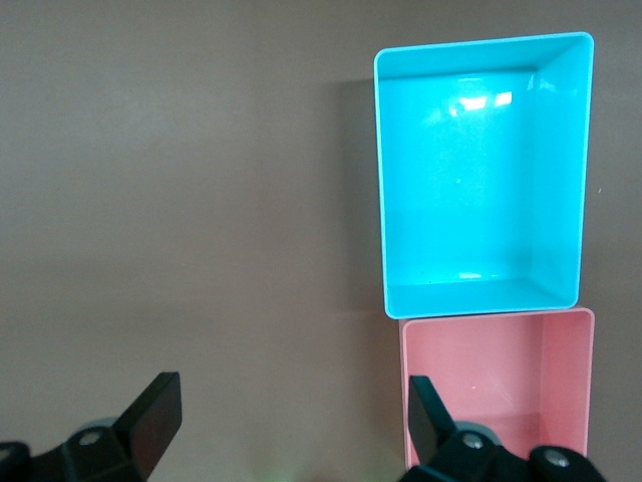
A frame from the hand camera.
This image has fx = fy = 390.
Measured from the camera, pixel (597, 281) sits behind pixel (567, 60) by 11 cm.
A straight line from pixel (71, 375) to pixel (597, 281) would be 85 cm long.
Seen from the camera, pixel (460, 145) lies at a depth of 55 cm.
The segment joining pixel (567, 60) and pixel (25, 344) has a length of 89 cm.
The distance from pixel (370, 57) to pixel (460, 145) is 17 cm.
The camera's distance to pixel (25, 344) comes out to 63 cm.
The z-distance from the camera to pixel (71, 375) is 64 cm.
